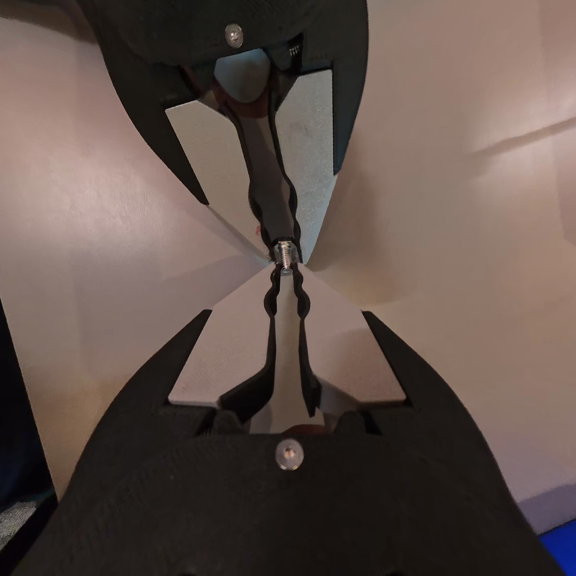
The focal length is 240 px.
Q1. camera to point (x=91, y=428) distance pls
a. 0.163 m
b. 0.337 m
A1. a. 0.163 m

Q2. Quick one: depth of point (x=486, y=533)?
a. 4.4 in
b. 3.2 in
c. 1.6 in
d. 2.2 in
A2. c. 1.6 in

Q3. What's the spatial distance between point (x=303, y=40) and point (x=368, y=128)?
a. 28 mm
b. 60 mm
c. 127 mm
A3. c. 127 mm

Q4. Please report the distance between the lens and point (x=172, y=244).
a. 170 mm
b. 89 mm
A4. a. 170 mm

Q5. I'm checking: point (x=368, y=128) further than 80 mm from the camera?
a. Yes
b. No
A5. a. Yes

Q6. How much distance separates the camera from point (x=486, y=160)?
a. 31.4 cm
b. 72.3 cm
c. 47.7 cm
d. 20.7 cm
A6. d. 20.7 cm

